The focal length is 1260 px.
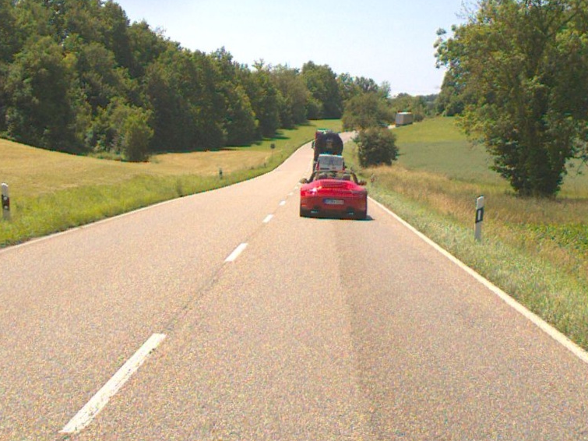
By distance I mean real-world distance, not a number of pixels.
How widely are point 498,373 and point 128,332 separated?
3588 mm

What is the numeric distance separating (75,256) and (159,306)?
6.41 metres

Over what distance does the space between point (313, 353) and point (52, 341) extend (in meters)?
2.24

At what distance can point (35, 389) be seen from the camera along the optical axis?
8459mm

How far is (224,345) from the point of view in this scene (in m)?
10.6

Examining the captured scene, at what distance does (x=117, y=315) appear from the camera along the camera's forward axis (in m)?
12.4

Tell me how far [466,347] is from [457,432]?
11.7 ft

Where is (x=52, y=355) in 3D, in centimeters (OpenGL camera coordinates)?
(-186, -99, -987)

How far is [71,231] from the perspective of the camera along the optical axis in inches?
983

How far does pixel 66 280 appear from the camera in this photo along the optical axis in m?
15.6

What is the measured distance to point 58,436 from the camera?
7.11 meters

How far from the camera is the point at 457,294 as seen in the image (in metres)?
14.9

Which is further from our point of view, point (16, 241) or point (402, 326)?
point (16, 241)

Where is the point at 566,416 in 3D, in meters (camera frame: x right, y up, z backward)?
(1.69, -1.15, -7.77)

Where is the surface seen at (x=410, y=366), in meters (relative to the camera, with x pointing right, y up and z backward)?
(0.88, -1.05, -9.57)

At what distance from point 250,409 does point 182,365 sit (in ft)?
6.41

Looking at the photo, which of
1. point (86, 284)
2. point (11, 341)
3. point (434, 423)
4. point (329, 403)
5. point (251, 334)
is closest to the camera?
point (434, 423)

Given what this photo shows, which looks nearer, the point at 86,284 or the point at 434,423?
the point at 434,423

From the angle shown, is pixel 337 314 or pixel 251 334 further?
pixel 337 314

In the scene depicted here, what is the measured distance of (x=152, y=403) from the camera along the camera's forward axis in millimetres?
8066

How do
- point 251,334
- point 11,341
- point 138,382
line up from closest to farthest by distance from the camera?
point 138,382
point 11,341
point 251,334

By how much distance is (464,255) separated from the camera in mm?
20749

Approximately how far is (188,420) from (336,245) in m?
15.7
